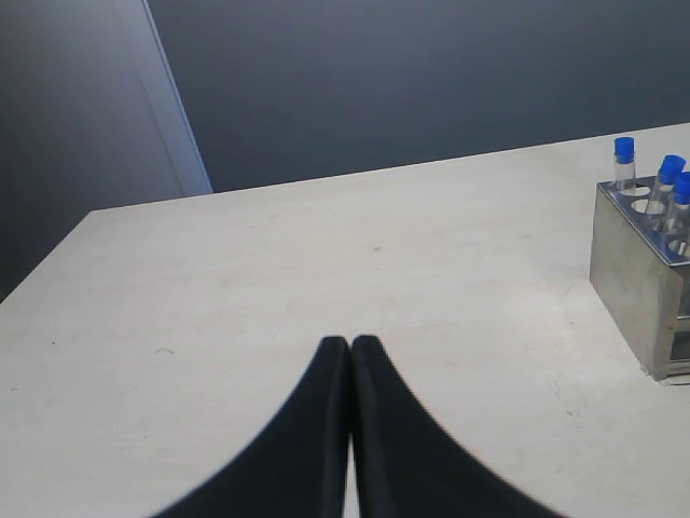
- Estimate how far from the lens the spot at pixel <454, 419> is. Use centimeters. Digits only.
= 34.7
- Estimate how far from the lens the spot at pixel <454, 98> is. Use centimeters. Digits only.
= 97.3
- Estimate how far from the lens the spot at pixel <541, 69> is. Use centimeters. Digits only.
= 94.2
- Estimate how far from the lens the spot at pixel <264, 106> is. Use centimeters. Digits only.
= 97.8
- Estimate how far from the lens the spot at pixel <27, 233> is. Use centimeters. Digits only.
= 109.2
